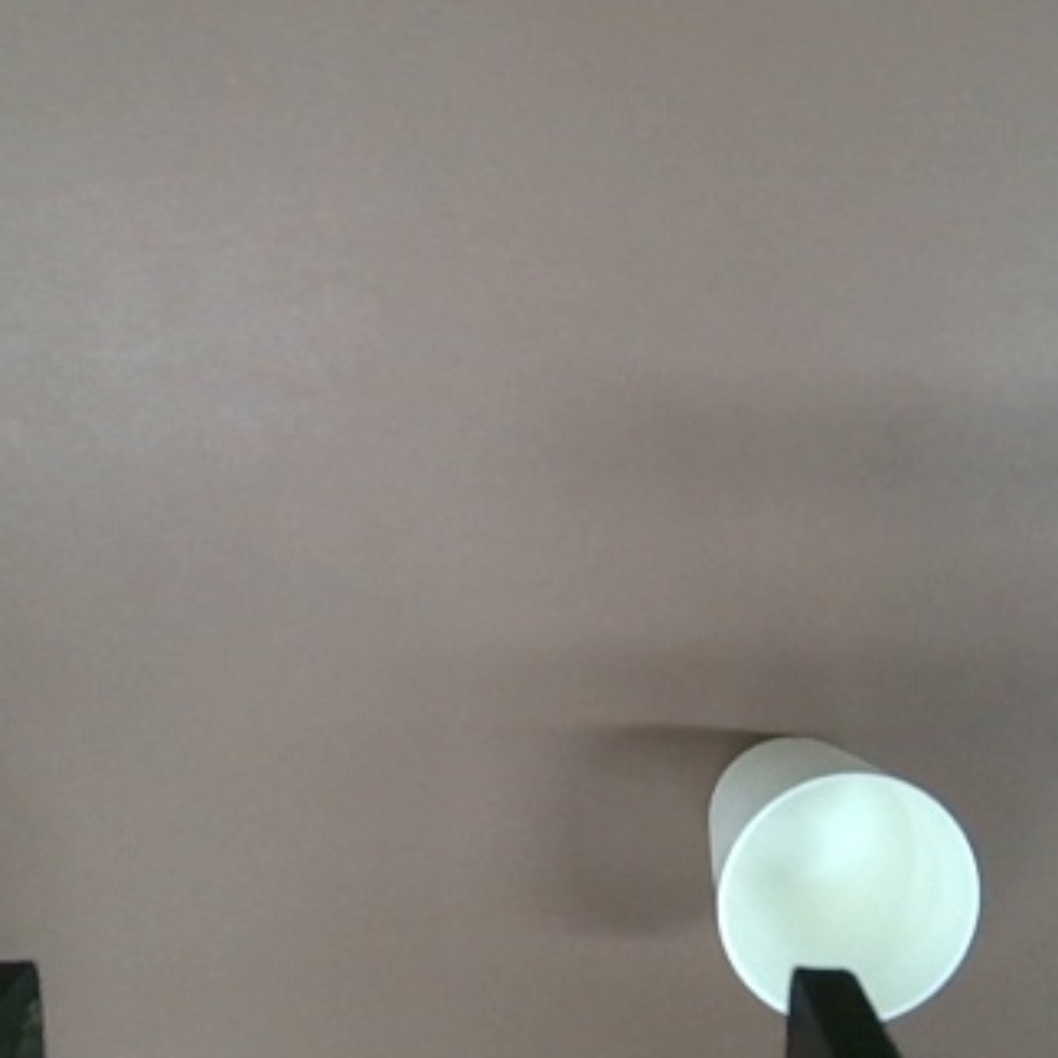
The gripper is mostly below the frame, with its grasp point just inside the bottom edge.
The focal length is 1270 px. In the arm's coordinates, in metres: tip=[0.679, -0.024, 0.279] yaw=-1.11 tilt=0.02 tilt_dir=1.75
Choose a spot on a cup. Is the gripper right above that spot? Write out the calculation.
Cup: at (844, 866)
Spot straight below the gripper: (479, 665)
Error right in the picture ≈ 0.121 m
Error up in the picture ≈ -0.066 m
Picture right, in the arm's axes = (cos(yaw), sin(yaw)) = (cos(-1.11), sin(-1.11)) = (0.445, -0.896)
Picture up, in the arm's axes = (-sin(yaw), cos(yaw)) = (0.896, 0.445)
Move = error right × picture right + error up × picture up = 0.121 × (0.445, -0.896) + (-0.066) × (0.896, 0.445) = (-0.005, -0.138) m
New position = tip + move = (0.679, -0.024) + (-0.005, -0.138) = (0.674, -0.162) m
Distance to move = √((-0.005)² + (-0.138)²) = 0.138 m
Lined up (within 0.02 m)? 0.138 ≥ 0.02, so no
